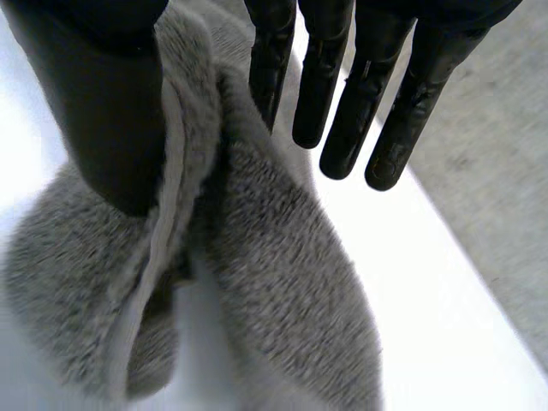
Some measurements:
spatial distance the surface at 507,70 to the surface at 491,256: 28cm
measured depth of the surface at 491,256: 53cm
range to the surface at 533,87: 47cm
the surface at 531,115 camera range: 48cm
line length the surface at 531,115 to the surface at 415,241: 26cm
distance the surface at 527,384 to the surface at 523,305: 12cm
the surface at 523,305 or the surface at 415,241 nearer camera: The surface at 415,241
